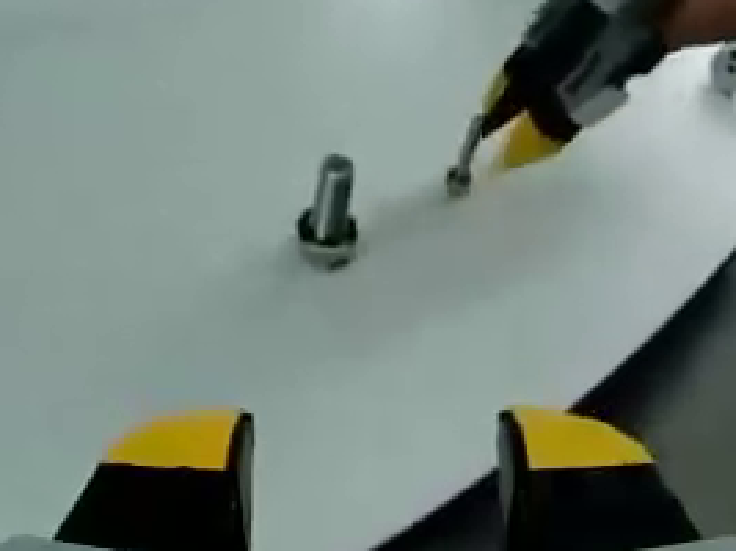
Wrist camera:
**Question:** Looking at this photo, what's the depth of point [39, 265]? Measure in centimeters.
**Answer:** 31.8

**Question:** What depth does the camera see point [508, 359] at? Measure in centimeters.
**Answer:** 33.1

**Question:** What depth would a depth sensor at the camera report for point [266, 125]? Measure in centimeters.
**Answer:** 42.3

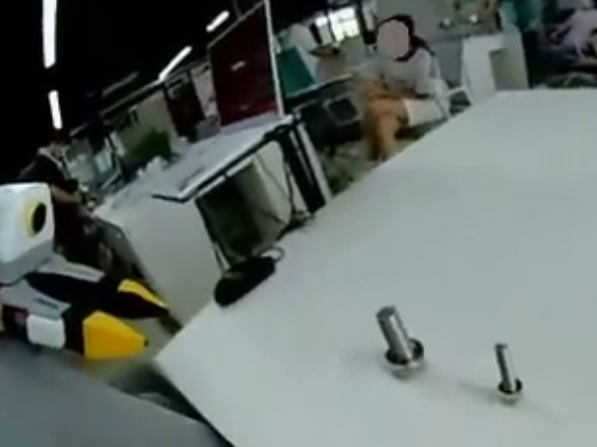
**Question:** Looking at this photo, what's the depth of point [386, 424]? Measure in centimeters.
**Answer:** 31.0

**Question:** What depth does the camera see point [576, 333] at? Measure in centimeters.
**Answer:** 28.8

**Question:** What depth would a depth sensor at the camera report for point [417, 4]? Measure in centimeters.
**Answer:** 508.5

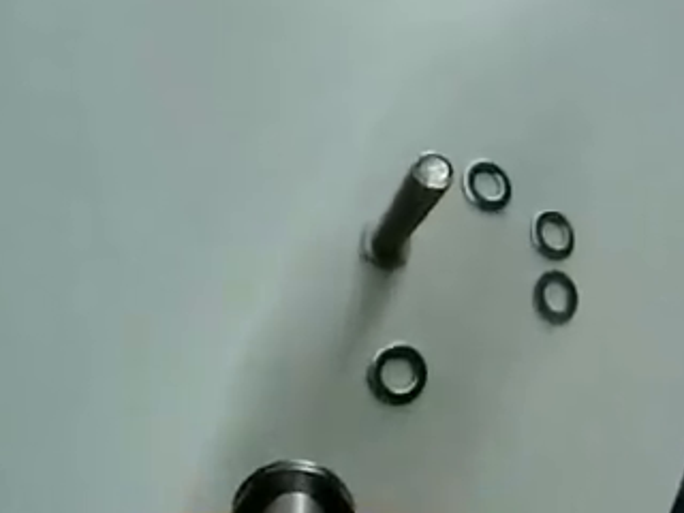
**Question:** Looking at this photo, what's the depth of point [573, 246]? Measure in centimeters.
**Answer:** 16.3

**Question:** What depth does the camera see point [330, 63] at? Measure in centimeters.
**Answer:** 17.5

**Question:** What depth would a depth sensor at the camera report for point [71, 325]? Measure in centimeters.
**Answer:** 14.0

